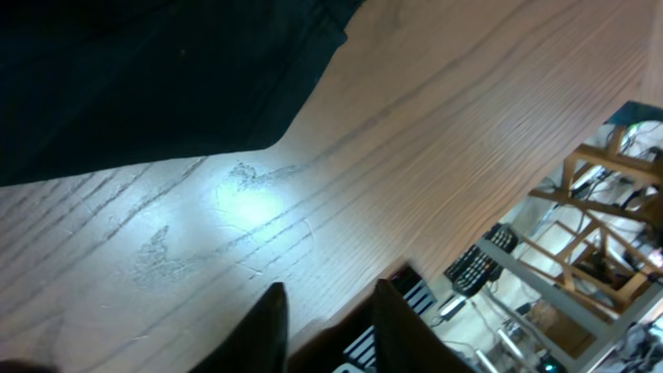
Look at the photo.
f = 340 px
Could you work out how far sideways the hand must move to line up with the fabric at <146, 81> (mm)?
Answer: Left by 84 mm.
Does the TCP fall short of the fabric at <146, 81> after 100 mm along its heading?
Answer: No.
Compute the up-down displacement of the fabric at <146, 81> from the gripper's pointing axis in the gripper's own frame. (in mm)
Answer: Up by 51 mm.
